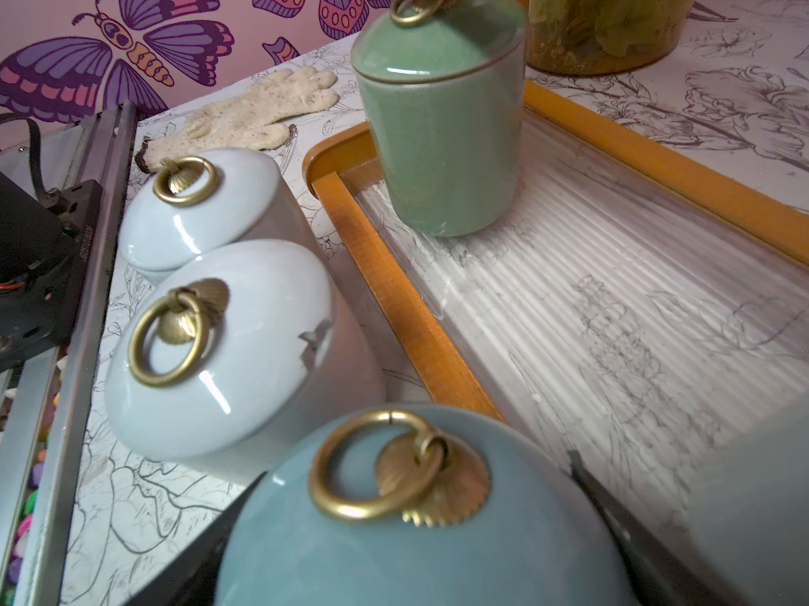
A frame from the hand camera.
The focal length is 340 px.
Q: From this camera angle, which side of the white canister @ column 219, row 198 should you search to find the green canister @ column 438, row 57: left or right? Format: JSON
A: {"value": "right"}
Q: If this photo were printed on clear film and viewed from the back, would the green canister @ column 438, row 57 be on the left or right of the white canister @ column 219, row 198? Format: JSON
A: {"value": "left"}
